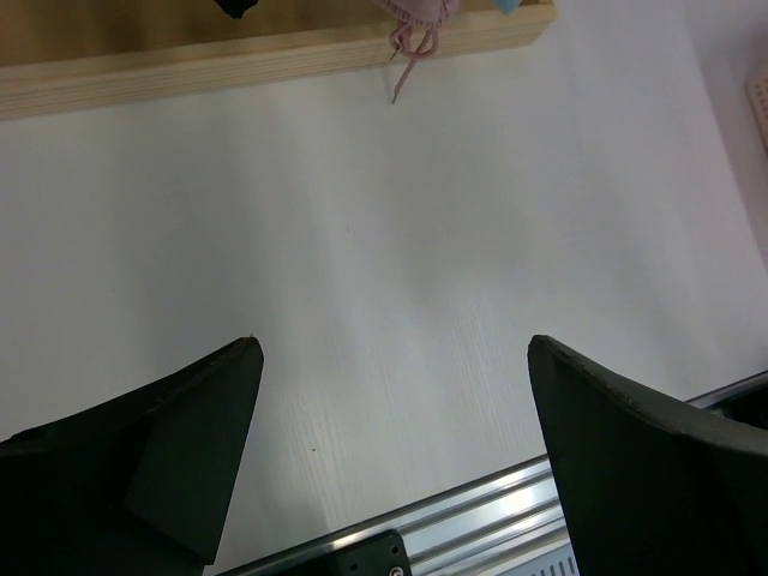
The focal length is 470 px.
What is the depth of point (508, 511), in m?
0.475
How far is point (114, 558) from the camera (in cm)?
7.7
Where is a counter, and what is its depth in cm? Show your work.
Position in the image: (420, 216)
Endpoints: (352, 72), (442, 490)
Size in pixels = √((442 − 352)² + (490 − 72)²) = 428 px
Real size ≈ 43.1 cm
Distance from the camera = focal length × real size ÷ size in pixels = 470 × 43.1 ÷ 428 = 47.3 cm
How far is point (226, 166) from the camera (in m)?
0.441
